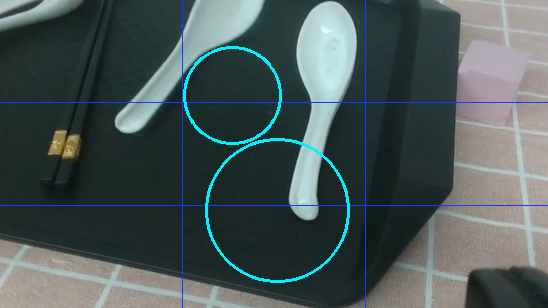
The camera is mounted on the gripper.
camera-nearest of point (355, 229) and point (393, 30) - point (355, 229)
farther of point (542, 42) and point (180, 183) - point (542, 42)
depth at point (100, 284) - 268 mm
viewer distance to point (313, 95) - 354 mm
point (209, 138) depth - 341 mm
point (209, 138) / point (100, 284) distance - 109 mm
